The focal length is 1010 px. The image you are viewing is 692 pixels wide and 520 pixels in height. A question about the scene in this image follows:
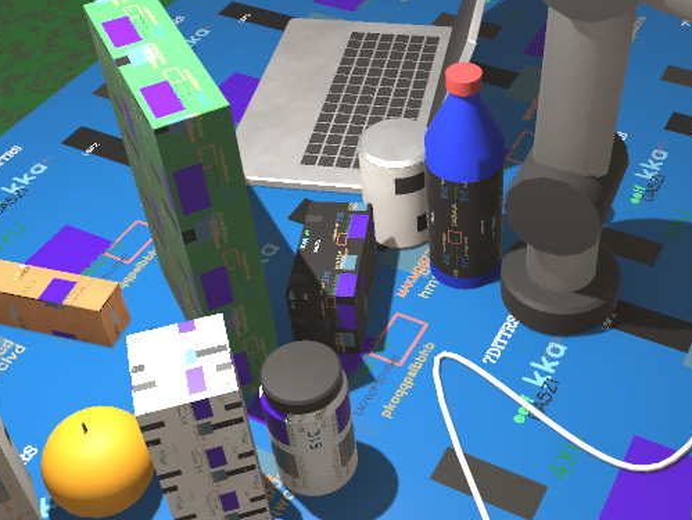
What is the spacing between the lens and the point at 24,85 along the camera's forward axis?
2.680 m

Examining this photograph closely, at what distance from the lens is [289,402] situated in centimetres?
72.6

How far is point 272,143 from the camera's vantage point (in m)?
1.118

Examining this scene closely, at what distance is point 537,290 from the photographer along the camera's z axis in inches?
35.24

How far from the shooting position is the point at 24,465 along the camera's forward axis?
82.9 centimetres

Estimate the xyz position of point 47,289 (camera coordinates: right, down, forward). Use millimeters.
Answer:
(-265, 26, 929)

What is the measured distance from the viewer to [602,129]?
0.766m

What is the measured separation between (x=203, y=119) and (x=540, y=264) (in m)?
0.343

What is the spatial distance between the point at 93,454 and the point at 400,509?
9.21 inches

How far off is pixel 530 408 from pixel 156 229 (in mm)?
360

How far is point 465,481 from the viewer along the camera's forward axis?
80.3 cm

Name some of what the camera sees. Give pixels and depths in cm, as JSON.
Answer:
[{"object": "box", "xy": [333, 275], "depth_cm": 87.4}, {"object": "can", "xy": [395, 180], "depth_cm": 93.4}, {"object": "laptop", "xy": [352, 86], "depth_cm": 118.1}]

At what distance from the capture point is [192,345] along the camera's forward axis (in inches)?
26.70

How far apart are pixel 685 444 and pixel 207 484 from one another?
380 millimetres

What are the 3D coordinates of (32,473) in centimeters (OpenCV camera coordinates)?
(-25.3, 17.3, 85.0)
